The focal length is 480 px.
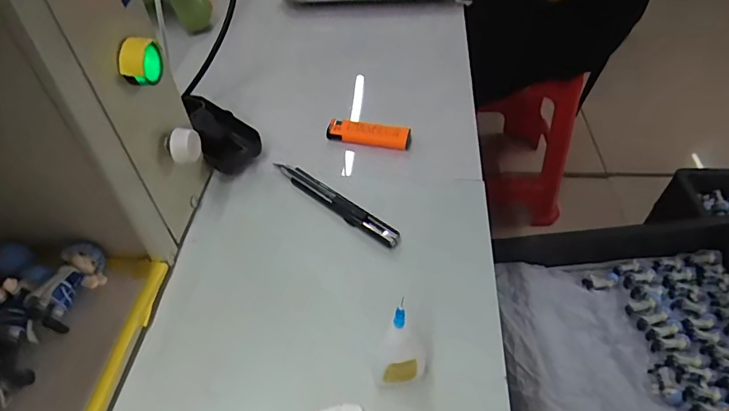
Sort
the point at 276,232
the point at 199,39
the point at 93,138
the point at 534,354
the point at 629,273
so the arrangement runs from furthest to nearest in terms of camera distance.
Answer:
the point at 629,273
the point at 534,354
the point at 199,39
the point at 276,232
the point at 93,138

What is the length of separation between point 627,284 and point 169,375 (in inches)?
33.41

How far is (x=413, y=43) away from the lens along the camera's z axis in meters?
0.618

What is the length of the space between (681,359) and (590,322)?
0.143 metres

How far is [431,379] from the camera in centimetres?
31.7

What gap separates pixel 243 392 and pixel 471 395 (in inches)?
5.81

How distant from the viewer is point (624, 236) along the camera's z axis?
89.2cm

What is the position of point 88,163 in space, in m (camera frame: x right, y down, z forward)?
(-0.169, -0.025, 0.293)

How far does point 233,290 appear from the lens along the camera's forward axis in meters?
0.365

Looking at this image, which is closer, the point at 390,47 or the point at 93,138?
the point at 93,138

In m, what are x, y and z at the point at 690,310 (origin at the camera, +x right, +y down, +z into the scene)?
(0.576, 0.186, 0.849)

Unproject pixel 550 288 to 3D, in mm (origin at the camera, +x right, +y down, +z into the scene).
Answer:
(346, 155, 896)

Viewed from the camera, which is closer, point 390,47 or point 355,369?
point 355,369

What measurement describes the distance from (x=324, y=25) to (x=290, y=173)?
28.5 cm

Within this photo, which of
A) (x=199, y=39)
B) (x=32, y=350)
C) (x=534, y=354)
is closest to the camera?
(x=32, y=350)

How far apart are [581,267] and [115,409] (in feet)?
2.767

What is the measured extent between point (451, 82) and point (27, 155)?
0.484 metres

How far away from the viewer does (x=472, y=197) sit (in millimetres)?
418

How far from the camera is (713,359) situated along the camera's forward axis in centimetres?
79.1

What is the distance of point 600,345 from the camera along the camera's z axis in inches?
32.84

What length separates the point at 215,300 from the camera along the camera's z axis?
1.177 feet

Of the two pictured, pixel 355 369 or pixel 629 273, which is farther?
pixel 629 273

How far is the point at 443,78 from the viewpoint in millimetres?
630
